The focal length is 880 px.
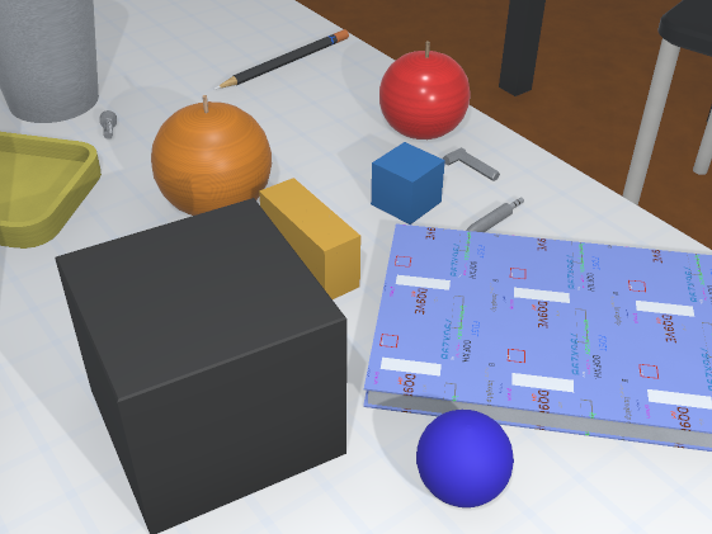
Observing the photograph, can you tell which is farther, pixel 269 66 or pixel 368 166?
pixel 269 66

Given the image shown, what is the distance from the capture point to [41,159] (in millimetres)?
562

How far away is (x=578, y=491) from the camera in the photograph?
0.376 m

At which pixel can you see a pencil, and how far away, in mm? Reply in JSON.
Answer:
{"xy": [284, 58], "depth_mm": 664}

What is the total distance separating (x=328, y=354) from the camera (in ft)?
1.123

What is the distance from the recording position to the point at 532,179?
1.820 feet

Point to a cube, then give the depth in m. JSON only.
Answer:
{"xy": [406, 183], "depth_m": 0.502}

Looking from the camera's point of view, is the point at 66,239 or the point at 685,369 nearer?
the point at 685,369

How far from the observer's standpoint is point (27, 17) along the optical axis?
21.36 inches

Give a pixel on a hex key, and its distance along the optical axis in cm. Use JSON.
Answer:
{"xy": [471, 162], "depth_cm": 56.0}

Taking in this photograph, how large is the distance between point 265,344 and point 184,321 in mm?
34

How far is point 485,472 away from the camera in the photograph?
1.133 feet

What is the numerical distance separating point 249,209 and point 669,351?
0.689 ft

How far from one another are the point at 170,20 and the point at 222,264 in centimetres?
43.4

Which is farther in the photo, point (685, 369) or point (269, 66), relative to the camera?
point (269, 66)

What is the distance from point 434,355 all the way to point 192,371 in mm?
143

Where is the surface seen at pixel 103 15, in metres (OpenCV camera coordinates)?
(-0.213, -0.212, 0.734)

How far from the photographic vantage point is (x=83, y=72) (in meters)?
0.593

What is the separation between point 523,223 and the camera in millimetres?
519

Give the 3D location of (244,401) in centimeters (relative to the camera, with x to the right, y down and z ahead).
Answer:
(-4.3, 5.1, 33.4)
